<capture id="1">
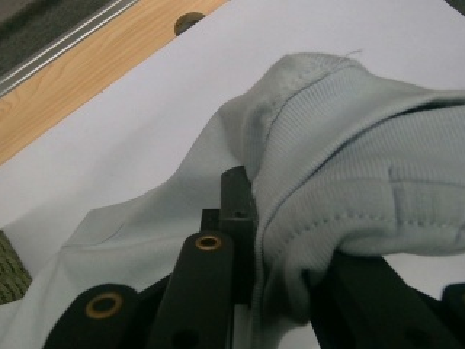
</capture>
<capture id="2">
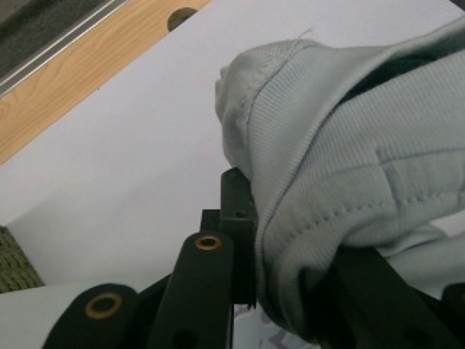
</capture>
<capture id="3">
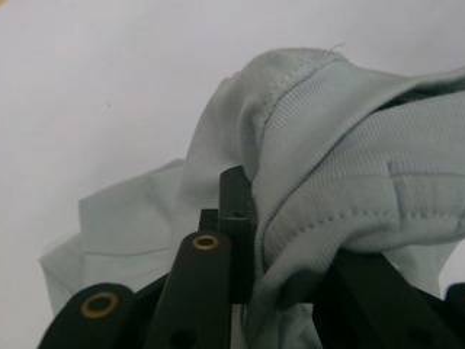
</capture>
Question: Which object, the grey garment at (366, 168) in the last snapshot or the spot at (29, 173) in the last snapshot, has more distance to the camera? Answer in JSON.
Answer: {"answer": "spot at (29, 173) in the last snapshot"}

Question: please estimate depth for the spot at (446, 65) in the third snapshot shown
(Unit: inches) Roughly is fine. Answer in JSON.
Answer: {"answer_in": 11}

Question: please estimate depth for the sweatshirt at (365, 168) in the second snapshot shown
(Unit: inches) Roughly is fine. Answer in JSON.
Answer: {"answer_in": 3}

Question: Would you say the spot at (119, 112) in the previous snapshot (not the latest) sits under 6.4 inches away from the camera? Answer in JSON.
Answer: {"answer": false}

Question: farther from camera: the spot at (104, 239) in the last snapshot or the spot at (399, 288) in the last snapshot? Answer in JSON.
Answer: {"answer": "spot at (104, 239) in the last snapshot"}

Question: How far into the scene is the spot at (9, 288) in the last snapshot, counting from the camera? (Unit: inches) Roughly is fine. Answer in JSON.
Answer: {"answer_in": 8}

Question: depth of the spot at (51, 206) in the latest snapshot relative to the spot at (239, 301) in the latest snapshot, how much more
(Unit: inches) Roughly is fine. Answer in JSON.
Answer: {"answer_in": 6}

